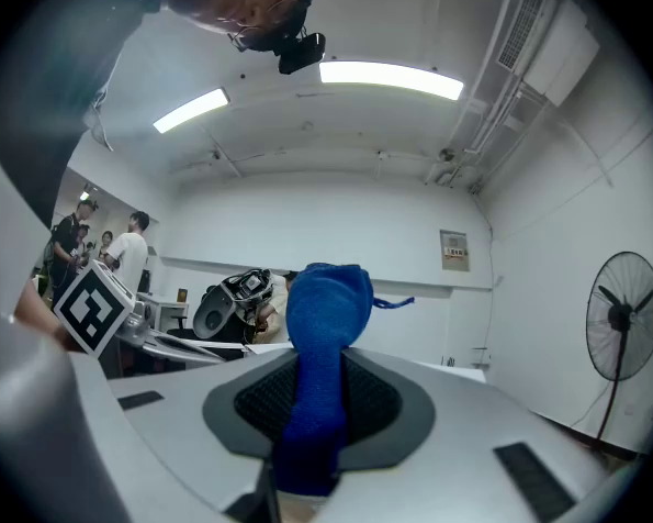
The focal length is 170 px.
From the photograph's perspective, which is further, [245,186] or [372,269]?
[245,186]

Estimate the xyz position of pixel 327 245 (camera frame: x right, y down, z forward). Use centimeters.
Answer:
(1.5, -20.3, 209.7)

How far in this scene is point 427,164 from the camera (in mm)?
1927

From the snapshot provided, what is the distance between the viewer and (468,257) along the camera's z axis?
183.1cm

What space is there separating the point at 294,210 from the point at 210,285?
1.738m

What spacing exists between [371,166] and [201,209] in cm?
299.9

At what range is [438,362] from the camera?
1.659 m

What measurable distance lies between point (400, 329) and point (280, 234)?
1966 mm

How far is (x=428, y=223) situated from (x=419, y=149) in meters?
1.002

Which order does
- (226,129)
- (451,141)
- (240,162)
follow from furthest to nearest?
(240,162), (226,129), (451,141)

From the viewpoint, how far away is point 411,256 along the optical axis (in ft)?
6.367

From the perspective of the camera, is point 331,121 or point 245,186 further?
point 245,186

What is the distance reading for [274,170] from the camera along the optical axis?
245.9 centimetres

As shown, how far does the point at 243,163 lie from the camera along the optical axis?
2.300m

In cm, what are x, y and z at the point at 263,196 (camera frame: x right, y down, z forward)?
(-97.7, -103.3, 241.1)

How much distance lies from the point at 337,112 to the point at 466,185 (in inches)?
85.30

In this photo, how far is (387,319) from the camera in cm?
186.6

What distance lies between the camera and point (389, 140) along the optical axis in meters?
1.812

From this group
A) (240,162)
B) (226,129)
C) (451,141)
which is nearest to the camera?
(451,141)

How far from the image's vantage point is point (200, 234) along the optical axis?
2.404m

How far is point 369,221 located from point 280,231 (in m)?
1.209

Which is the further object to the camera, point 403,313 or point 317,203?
point 317,203

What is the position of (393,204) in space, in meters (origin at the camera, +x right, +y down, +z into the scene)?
(0.916, -0.774, 2.126)
